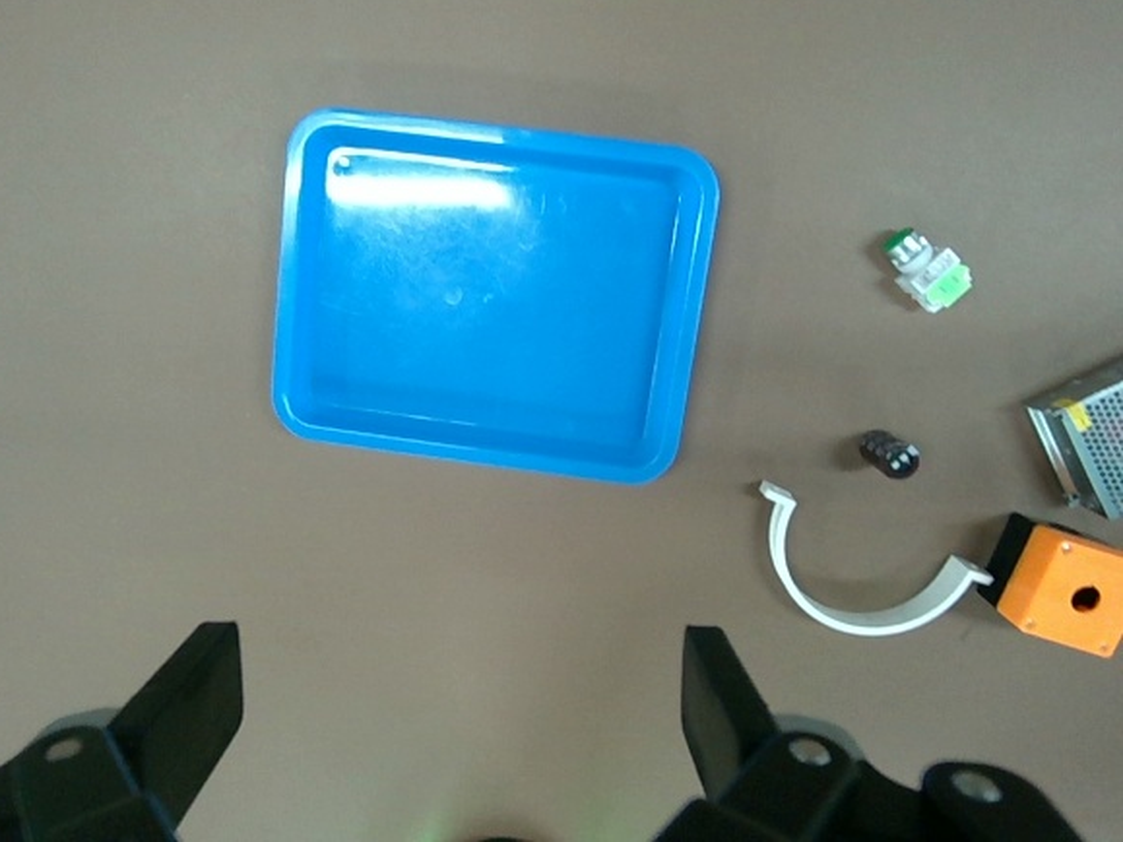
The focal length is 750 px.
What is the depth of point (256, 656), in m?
0.695
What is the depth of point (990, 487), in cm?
61.9
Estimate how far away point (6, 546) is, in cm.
69.3
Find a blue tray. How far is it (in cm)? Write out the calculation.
Position in the image: (286, 299)
Edges: (279, 273), (702, 320)
Span in pixels = sqrt((702 - 279)^2 + (320 - 273)^2) = 426 px
Real span ≈ 33.7 cm
Distance = focal length * real span / span in pixels = 750 * 33.7 / 426 = 59.3 cm
